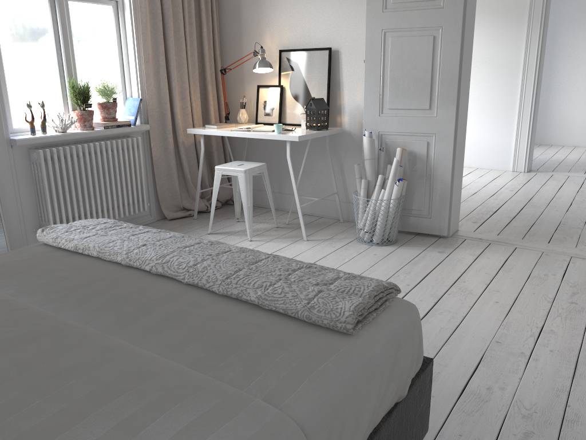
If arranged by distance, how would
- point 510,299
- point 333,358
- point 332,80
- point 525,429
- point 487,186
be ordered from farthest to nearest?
point 487,186 → point 332,80 → point 510,299 → point 525,429 → point 333,358

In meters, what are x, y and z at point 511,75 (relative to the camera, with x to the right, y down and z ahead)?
(2.62, -1.70, 6.08)

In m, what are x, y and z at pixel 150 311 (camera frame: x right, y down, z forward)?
(-0.40, 0.26, 1.42)

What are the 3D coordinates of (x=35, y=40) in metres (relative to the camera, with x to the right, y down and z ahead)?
(-1.74, -1.20, 3.43)

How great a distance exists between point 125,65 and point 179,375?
3.47 meters

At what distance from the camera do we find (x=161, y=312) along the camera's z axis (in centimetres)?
142

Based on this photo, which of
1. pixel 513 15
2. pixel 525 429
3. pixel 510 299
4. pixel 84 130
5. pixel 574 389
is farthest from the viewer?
pixel 513 15

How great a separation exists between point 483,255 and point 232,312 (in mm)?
2475

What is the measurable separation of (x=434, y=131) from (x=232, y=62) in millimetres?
1990

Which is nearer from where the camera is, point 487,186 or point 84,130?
point 84,130

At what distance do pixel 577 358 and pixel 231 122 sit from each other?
3.47 meters

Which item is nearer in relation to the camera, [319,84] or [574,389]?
[574,389]

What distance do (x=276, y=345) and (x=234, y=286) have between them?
0.29m

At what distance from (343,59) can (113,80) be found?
180 cm

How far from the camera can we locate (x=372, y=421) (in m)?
1.20

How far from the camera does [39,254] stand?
6.36ft

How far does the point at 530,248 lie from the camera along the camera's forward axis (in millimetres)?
3535

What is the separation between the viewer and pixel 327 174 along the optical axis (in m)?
4.29

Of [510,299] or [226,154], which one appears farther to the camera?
[226,154]

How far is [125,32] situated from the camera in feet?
12.9

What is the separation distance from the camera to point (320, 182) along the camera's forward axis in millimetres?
4346

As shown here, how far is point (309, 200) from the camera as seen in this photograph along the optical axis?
4456mm

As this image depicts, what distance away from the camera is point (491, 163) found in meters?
6.44
